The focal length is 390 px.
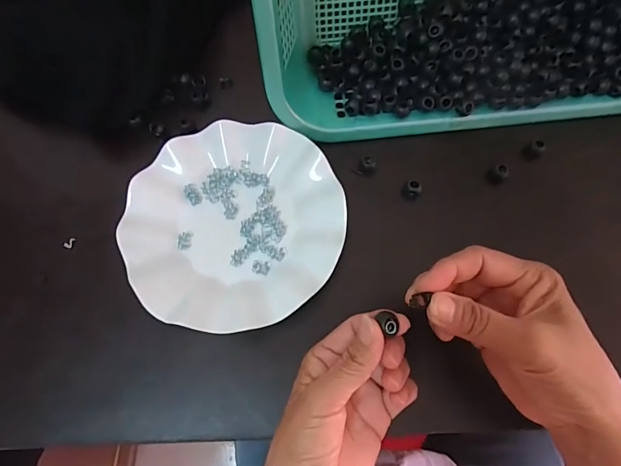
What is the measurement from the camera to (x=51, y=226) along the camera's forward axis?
0.36 m

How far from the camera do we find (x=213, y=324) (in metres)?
0.30

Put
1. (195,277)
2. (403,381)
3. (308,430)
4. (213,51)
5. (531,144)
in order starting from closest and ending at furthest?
(308,430)
(403,381)
(195,277)
(531,144)
(213,51)

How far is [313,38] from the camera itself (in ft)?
1.28

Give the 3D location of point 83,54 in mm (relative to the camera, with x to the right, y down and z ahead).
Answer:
(-215, -169, 370)

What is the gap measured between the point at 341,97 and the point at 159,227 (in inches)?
8.37

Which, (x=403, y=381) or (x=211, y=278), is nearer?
(x=403, y=381)

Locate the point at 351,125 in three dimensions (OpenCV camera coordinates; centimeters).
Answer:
(3.9, -10.2, 37.0)

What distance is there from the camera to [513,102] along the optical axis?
0.36 meters

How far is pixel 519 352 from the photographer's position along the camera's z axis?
0.20m

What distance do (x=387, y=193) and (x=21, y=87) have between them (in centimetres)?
36.9

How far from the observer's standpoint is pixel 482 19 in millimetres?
361

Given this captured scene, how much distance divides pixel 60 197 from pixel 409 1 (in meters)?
0.38

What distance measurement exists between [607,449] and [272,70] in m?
0.33

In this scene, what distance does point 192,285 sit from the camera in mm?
320

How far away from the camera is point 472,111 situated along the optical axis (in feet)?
1.21

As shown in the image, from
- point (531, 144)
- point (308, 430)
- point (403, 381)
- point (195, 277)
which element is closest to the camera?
point (308, 430)

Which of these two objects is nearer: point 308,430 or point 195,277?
point 308,430

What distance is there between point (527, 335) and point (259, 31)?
0.888 feet

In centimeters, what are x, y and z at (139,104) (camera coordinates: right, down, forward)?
(-16.7, -12.6, 38.1)

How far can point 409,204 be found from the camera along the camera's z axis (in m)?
0.36

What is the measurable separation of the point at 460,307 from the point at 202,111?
0.31 m
